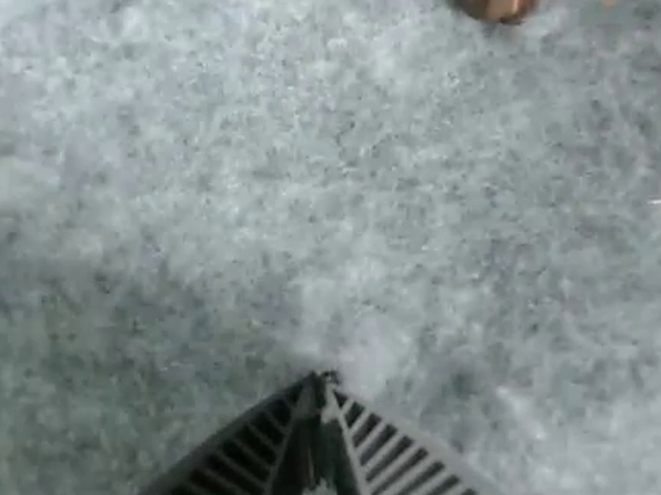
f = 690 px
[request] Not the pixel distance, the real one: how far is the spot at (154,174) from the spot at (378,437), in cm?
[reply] 6.2
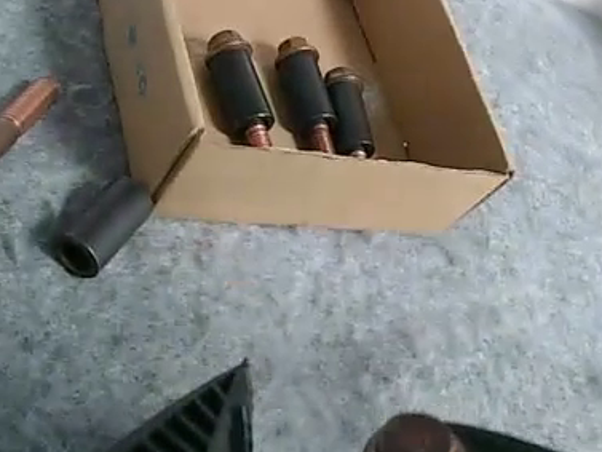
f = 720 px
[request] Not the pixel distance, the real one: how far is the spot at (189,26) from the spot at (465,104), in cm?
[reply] 12.7
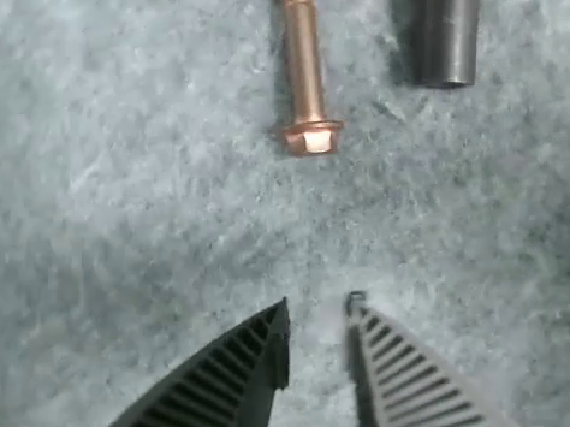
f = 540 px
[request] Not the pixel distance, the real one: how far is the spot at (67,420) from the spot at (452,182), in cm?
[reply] 17.3
